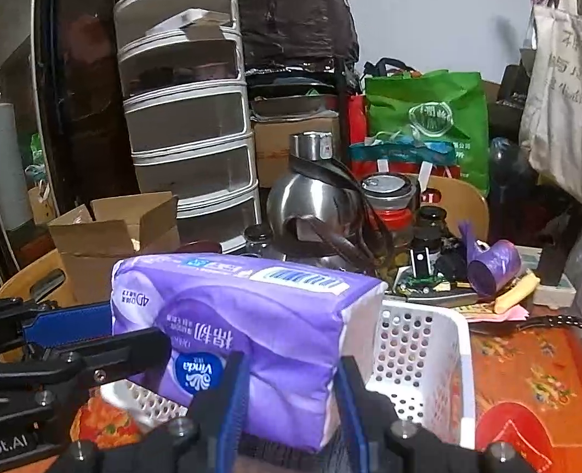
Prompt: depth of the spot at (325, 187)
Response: 38.7 cm

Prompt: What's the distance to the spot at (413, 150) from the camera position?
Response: 90.6 cm

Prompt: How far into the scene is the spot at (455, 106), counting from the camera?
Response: 83.3 cm

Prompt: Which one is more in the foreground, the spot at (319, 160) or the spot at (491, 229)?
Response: the spot at (319, 160)

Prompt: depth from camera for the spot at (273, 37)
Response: 87.7 cm

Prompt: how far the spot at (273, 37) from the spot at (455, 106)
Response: 56.0 cm

